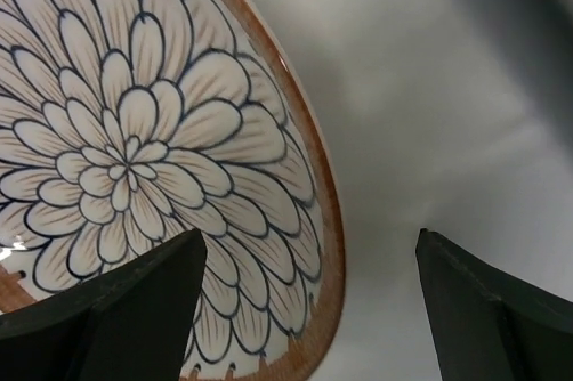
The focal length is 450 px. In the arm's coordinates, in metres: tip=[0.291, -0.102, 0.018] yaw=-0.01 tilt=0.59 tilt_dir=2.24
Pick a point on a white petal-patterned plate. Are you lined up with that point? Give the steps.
White petal-patterned plate: at (135, 113)
Going straight down, the gripper lands at: (308, 240)
Gap right in the picture: about -0.072 m
Gap up in the picture: about 0.035 m
Picture right, in the arm's axes = (cos(yaw), sin(yaw)) = (cos(-0.01), sin(-0.01)) = (1.000, -0.010)
Picture up, in the arm's axes = (-sin(yaw), cos(yaw)) = (0.010, 1.000)
Move = gap right * picture right + gap up * picture up = -0.072 * (1.000, -0.010) + 0.035 * (0.010, 1.000) = (-0.072, 0.036) m
New position = tip + move = (0.291, -0.102) + (-0.072, 0.036) = (0.219, -0.066) m
Length of the move = sqrt((-0.072)^2 + 0.036^2) = 0.080 m
Lined up (within 0.02 m)? 0.080 >= 0.02, so no
